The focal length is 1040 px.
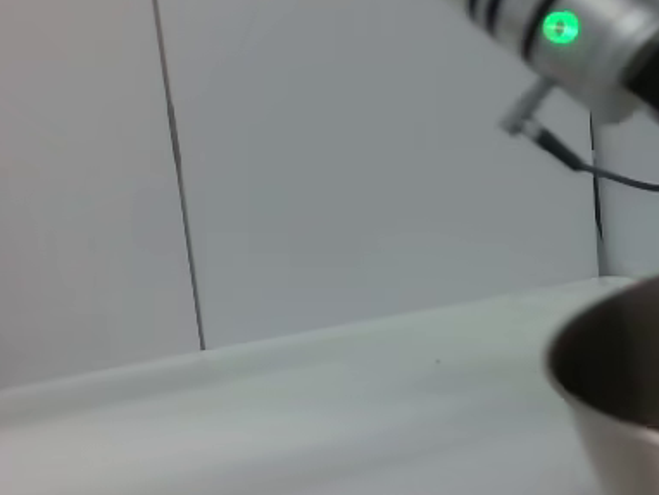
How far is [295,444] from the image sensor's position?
23.55 inches

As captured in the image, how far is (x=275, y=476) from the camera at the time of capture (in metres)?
0.550

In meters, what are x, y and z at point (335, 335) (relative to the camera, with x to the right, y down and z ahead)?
(0.005, 0.073, 0.865)

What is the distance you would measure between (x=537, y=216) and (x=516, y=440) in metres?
0.428

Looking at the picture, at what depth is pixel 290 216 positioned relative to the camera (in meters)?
0.879

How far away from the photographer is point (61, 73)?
807mm

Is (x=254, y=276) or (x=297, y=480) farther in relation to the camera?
(x=254, y=276)

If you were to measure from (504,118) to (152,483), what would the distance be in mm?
446

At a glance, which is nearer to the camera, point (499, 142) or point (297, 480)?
point (297, 480)

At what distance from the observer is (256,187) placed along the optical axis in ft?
2.841

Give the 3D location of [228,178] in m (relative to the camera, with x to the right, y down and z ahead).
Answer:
(-0.081, -0.056, 0.857)

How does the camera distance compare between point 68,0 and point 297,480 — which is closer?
point 297,480

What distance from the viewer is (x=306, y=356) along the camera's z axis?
80.8cm

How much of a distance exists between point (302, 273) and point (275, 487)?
365 millimetres

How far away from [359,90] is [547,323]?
253mm

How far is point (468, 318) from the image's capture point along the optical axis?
87.8 cm

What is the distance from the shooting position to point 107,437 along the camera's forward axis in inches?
25.73
